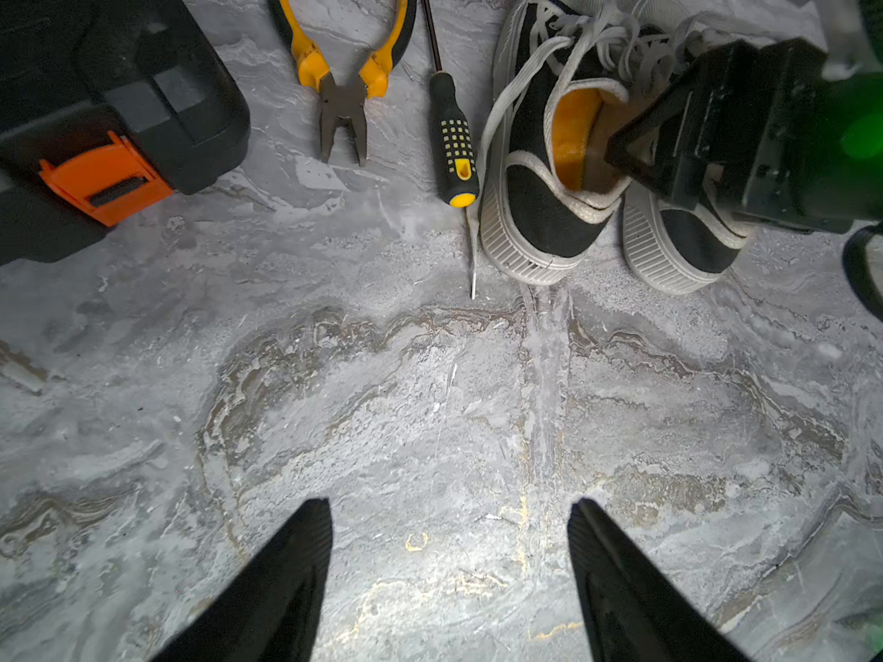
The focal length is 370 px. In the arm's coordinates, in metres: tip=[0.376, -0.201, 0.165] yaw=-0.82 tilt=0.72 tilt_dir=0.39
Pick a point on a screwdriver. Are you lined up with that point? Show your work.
Screwdriver: at (452, 144)
Where the gripper would land if lowered straight down: (383, 444)
Offset right in the image: about 0.037 m
Offset up in the image: about 0.186 m
Image right, in the arm's axes = (cos(yaw), sin(yaw)) = (cos(-0.82), sin(-0.82)) = (0.682, -0.731)
Image up, in the arm's axes = (-sin(yaw), cos(yaw)) = (0.731, 0.682)
Move = offset right * image right + offset up * image up = 0.037 * (0.682, -0.731) + 0.186 * (0.731, 0.682) = (0.161, 0.100) m
New position = tip + move = (0.376, -0.201) + (0.161, 0.100) = (0.537, -0.101) m
Distance to move = sqrt(0.161^2 + 0.100^2) = 0.190 m
Lined up (within 0.02 m)? 0.190 >= 0.02, so no
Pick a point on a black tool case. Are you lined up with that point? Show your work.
Black tool case: at (75, 115)
Where the gripper would land if lowered straight down: (383, 444)
Offset right in the image: about -0.138 m
Offset up in the image: about 0.134 m
Image right, in the arm's axes = (cos(yaw), sin(yaw)) = (cos(-0.82), sin(-0.82)) = (0.682, -0.731)
Image up, in the arm's axes = (-sin(yaw), cos(yaw)) = (0.731, 0.682)
Move = offset right * image right + offset up * image up = -0.138 * (0.682, -0.731) + 0.134 * (0.731, 0.682) = (0.004, 0.192) m
New position = tip + move = (0.376, -0.201) + (0.004, 0.192) = (0.380, -0.009) m
Distance to move = sqrt(0.004^2 + 0.192^2) = 0.192 m
Lined up (within 0.02 m)? 0.192 >= 0.02, so no
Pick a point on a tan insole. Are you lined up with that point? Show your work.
Tan insole: at (598, 153)
Where the gripper would land if lowered straight down: (383, 444)
Offset right in the image: about 0.144 m
Offset up in the image: about 0.191 m
Image right, in the arm's axes = (cos(yaw), sin(yaw)) = (cos(-0.82), sin(-0.82)) = (0.682, -0.731)
Image up, in the arm's axes = (-sin(yaw), cos(yaw)) = (0.731, 0.682)
Move = offset right * image right + offset up * image up = 0.144 * (0.682, -0.731) + 0.191 * (0.731, 0.682) = (0.238, 0.025) m
New position = tip + move = (0.376, -0.201) + (0.238, 0.025) = (0.614, -0.176) m
Distance to move = sqrt(0.238^2 + 0.025^2) = 0.239 m
Lined up (within 0.02 m)? 0.239 >= 0.02, so no
